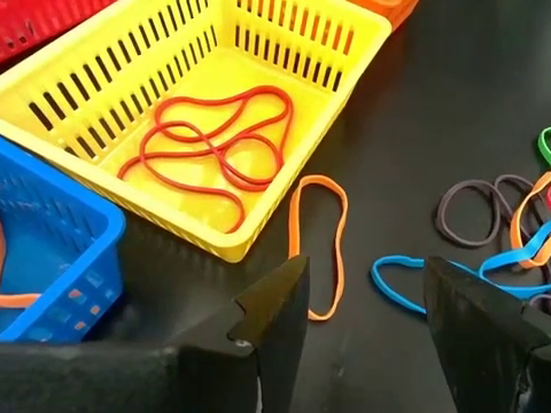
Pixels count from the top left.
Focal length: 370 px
Can you tell me the distance from the gripper's fingers to the red basket at pixel (x=4, y=24)?
(A) 23.4 cm (B) 12.4 cm (C) 44.2 cm (D) 6.6 cm
Answer: A
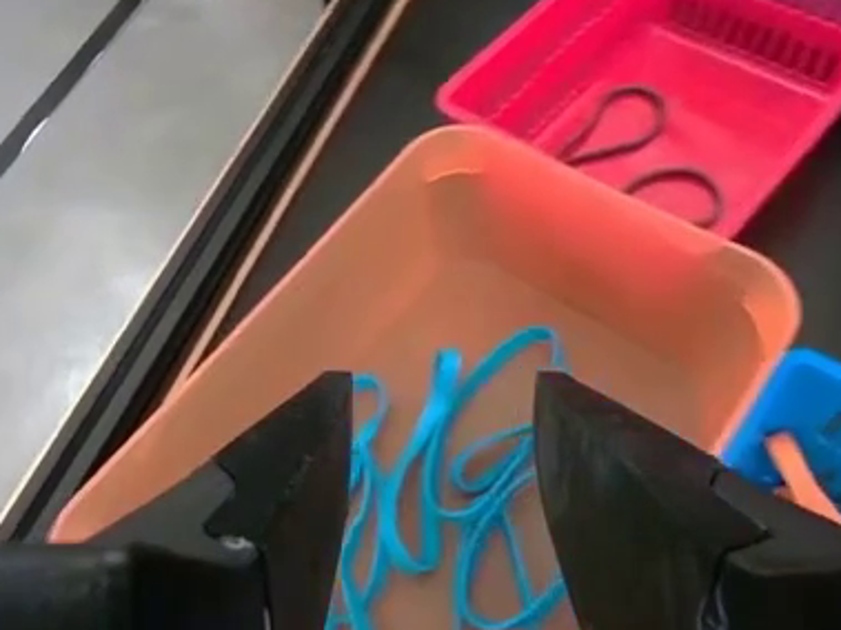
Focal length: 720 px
Can you tell me the distance from the gripper's fingers to the red basket at pixel (x=720, y=12)?
(A) 18.4 cm (B) 28.4 cm
Answer: B
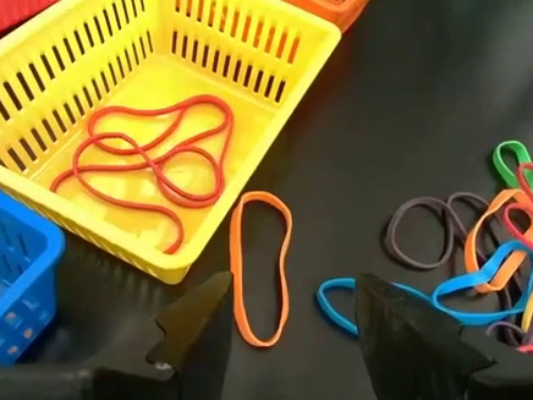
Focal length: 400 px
Can you tell me the distance from the gripper's fingers to the yellow basket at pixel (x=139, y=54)?
(A) 8.8 cm (B) 18.3 cm
Answer: B
